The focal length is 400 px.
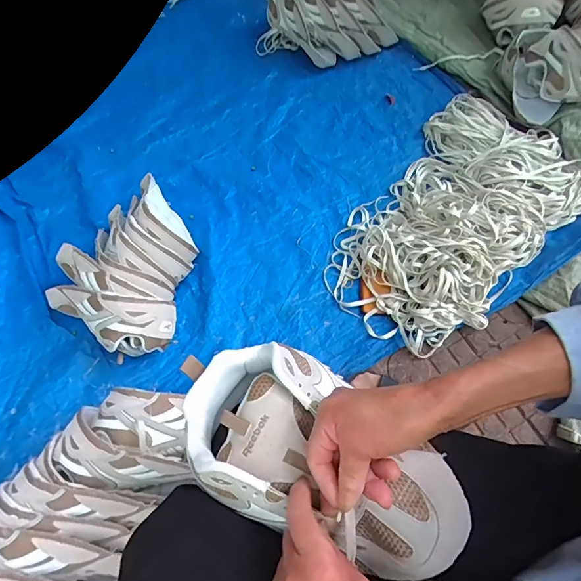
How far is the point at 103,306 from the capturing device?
2.214 ft

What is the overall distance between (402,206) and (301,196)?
0.227m

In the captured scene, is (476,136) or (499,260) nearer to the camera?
(499,260)

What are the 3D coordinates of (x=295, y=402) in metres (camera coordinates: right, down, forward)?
(0.004, 0.092, 0.338)

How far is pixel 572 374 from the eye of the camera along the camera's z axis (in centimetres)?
27.6

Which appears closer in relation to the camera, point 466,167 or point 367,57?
point 466,167

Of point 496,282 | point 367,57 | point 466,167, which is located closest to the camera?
point 496,282

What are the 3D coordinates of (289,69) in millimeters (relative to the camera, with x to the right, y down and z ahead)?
(-3, -607, 1069)

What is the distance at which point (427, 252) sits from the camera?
2.458ft

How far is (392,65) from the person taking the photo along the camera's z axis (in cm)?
104.2

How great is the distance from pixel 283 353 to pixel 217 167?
72.7cm

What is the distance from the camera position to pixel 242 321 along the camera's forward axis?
2.611ft

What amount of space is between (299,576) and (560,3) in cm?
127.1

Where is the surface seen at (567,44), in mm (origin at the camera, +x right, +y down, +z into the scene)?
(581, -516, 796)

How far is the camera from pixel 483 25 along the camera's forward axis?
3.305ft

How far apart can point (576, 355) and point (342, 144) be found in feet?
2.595

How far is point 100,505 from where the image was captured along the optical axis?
568mm

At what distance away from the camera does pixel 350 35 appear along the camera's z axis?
0.995 m

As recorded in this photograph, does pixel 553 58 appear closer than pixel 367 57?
Yes

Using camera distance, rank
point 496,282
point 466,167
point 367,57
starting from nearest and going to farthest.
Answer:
1. point 496,282
2. point 466,167
3. point 367,57

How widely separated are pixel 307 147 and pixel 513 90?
1.681 feet

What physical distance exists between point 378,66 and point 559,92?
438 mm

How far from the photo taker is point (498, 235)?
0.751 meters
